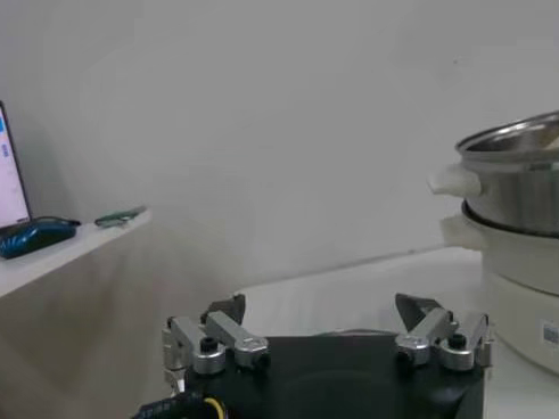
Q1. Tell me the distance from the viewpoint to the spot at pixel (325, 230).
A) 108 inches
B) 15 inches
C) 29 inches
D) 56 inches
A1. C) 29 inches

Q2. How far into the scene is the spot at pixel (293, 311), counting from the camera?
A) 48 inches
B) 24 inches
A2. B) 24 inches

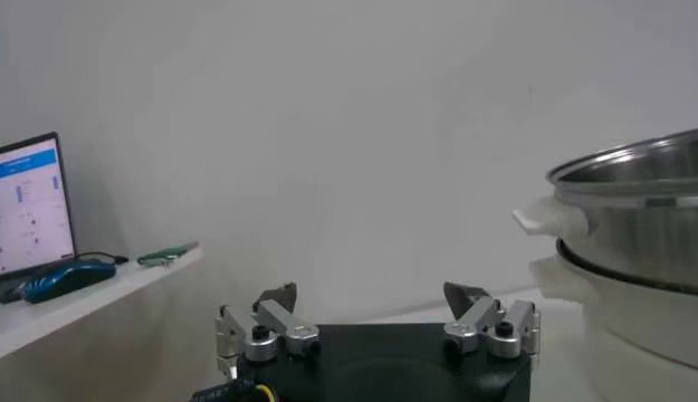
Q3. Tell me the distance from the viewpoint to the spot at pixel (142, 161).
A) 18 inches
B) 28 inches
A3. B) 28 inches

Q4. How far into the scene is the spot at pixel (105, 143), counting from the camera?
A) 40 inches
B) 14 inches
C) 20 inches
D) 28 inches
A4. D) 28 inches

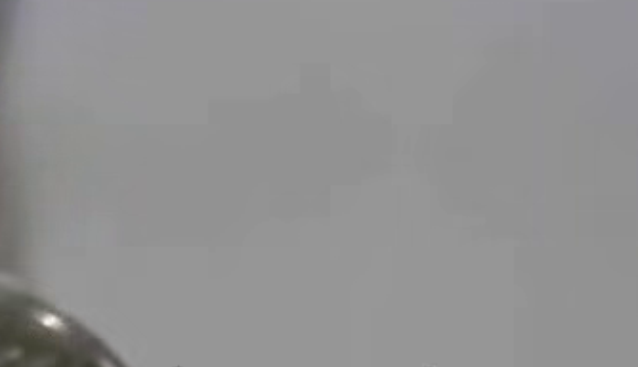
Q5. Tell me the distance from the viewpoint to the spot at pixel (123, 312).
A) 13 inches
B) 28 inches
C) 6 inches
A5. B) 28 inches

Q6. How far into the scene is the spot at pixel (549, 134), counting from the camera?
A) 39 inches
B) 25 inches
C) 16 inches
A6. C) 16 inches

